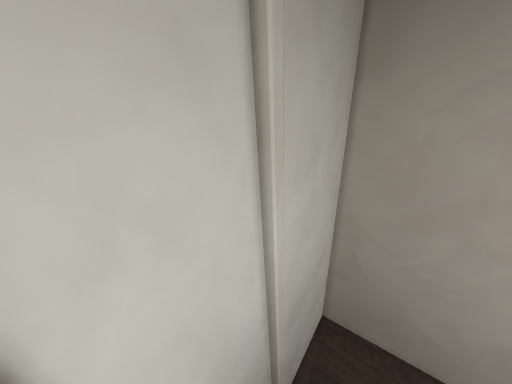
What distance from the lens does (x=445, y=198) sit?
111.5cm

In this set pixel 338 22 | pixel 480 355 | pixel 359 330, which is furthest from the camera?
pixel 359 330

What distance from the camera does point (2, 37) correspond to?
195 mm

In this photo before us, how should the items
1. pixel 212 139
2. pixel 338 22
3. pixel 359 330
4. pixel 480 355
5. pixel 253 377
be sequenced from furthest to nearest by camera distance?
pixel 359 330, pixel 480 355, pixel 253 377, pixel 338 22, pixel 212 139

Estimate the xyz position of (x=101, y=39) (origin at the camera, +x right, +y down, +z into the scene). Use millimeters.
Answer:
(-184, -182, 252)

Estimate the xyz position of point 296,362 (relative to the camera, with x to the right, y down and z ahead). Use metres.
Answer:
(0.309, 1.300, 1.611)

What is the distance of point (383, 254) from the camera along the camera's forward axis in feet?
4.758

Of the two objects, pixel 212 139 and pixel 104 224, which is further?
pixel 212 139

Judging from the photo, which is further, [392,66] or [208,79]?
[392,66]

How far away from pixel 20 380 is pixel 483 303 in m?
1.904

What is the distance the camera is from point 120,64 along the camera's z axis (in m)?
0.273

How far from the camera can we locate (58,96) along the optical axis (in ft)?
0.766

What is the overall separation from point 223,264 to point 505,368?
197.6 centimetres

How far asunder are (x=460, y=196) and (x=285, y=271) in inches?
38.38

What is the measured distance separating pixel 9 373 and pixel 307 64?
34.89 inches

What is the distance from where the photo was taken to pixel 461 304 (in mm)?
1286

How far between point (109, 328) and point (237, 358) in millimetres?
583

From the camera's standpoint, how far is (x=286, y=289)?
1.022 meters

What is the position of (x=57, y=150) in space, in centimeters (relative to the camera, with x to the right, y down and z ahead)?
(-22.8, -4.8, 24.3)

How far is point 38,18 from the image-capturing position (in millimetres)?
209

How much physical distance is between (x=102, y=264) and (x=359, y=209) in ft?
4.725

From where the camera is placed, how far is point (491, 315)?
121.5cm

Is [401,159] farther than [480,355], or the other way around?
[480,355]
